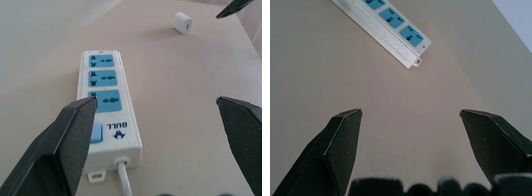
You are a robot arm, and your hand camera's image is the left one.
Operator: I'm wondering whether the white charger at [182, 22] is less wide than 8cm. Answer in JSON.
Robot: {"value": true}
